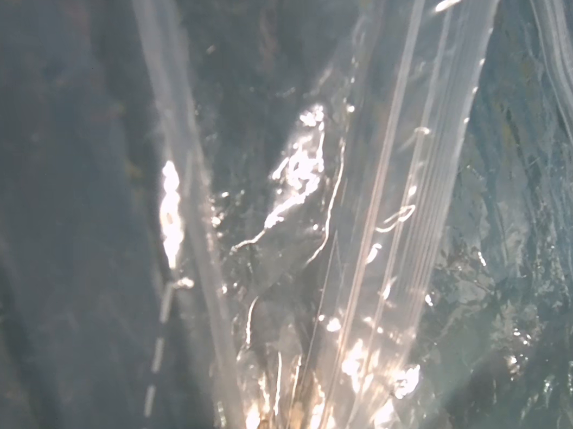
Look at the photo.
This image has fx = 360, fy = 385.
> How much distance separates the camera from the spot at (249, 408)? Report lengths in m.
0.106 m.
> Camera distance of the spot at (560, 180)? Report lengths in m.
0.128 m.
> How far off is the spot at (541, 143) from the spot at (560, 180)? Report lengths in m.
0.017 m.
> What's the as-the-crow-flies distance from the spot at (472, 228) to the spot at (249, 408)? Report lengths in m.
0.090 m.
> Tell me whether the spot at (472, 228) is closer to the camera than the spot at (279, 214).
Nope.
